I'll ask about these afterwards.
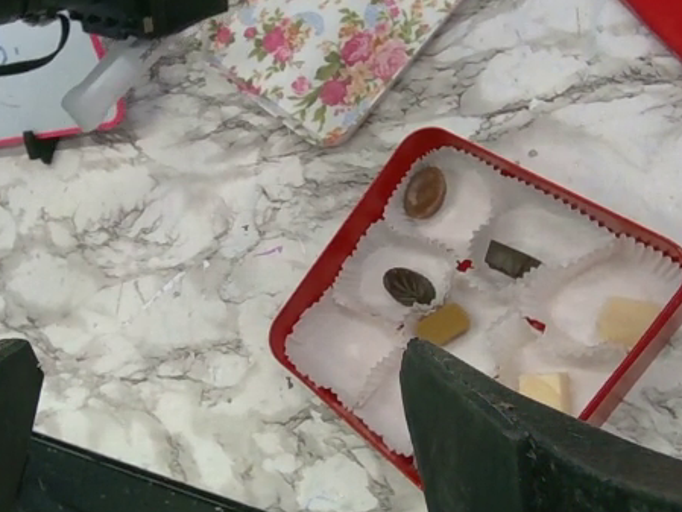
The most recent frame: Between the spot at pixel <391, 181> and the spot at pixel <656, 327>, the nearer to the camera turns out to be the spot at pixel <656, 327>.
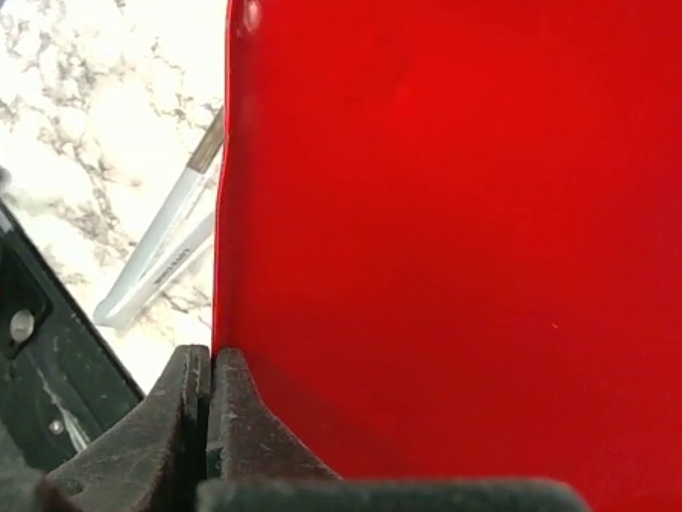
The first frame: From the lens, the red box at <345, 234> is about 447 millimetres away.
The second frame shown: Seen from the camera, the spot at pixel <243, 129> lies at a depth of 144 millimetres.
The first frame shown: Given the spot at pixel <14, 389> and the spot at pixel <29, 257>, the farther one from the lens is the spot at pixel <29, 257>.
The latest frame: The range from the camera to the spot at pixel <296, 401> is 155 millimetres.
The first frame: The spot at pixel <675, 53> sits 444 millimetres from the camera.
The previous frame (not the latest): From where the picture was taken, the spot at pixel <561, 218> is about 432 millimetres away.
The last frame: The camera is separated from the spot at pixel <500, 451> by 175 millimetres.
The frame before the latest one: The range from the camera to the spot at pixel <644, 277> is 404 millimetres.
